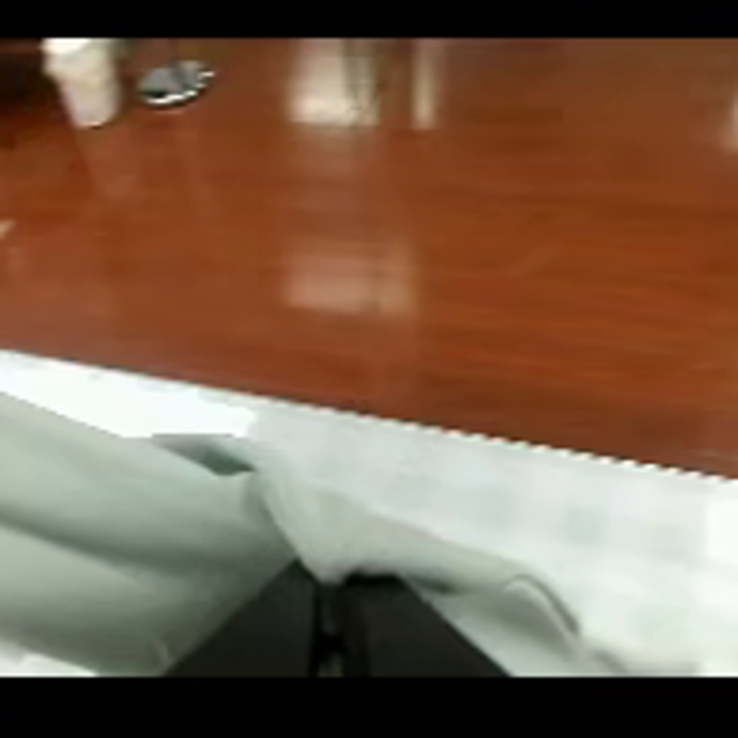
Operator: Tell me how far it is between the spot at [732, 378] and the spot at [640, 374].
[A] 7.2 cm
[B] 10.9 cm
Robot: A
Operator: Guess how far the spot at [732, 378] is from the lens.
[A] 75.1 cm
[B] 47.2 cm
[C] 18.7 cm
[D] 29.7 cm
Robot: A
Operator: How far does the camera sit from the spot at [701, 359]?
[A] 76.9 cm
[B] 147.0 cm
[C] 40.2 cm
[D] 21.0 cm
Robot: A
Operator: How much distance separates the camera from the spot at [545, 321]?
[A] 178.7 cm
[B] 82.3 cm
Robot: B
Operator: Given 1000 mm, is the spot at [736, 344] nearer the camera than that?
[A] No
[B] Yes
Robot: B
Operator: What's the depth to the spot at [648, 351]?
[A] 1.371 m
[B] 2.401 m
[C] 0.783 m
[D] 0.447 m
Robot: C
